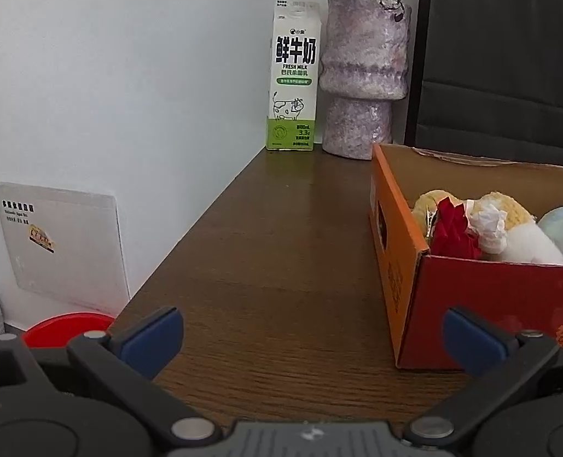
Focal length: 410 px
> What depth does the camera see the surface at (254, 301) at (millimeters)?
263 millimeters.
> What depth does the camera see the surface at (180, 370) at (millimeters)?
202 millimeters.
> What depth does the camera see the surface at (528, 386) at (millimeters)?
70 millimeters.
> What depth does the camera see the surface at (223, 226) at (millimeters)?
368 millimeters.
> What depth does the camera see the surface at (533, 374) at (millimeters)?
71 millimeters.
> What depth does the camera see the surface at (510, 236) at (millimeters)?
252 millimeters.
